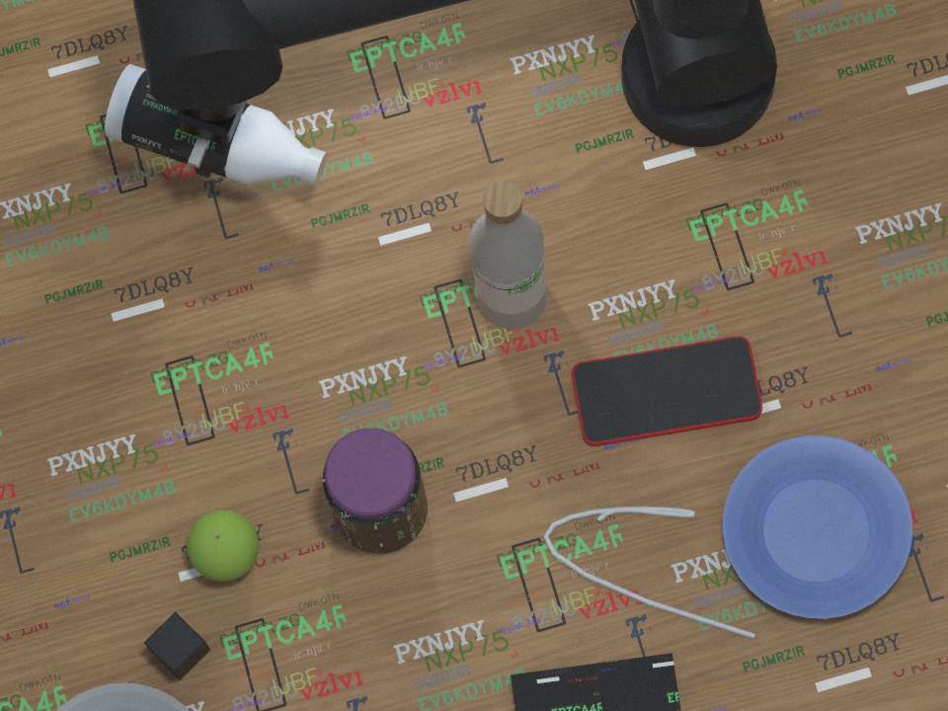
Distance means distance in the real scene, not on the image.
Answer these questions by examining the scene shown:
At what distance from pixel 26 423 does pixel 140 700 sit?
0.880 ft

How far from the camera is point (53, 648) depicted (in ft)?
7.664

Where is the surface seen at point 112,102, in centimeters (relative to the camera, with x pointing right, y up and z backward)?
(-30.3, 21.2, -234.8)

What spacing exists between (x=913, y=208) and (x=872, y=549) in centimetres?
30.8

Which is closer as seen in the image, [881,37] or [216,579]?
[216,579]

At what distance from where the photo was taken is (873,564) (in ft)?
7.596

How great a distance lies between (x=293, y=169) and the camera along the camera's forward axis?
2357mm

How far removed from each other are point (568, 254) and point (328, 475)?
32.3cm

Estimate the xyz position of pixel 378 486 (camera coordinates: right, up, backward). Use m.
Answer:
(-0.076, -0.105, -2.241)

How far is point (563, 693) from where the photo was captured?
7.524 ft

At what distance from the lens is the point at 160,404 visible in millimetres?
2398

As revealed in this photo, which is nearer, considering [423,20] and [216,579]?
[216,579]

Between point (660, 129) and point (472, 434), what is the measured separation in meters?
0.314

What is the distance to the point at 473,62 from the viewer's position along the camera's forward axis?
8.145 ft

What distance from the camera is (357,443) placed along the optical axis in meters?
2.253

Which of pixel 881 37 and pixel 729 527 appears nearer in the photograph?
pixel 729 527

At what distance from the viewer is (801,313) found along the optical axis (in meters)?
2.396
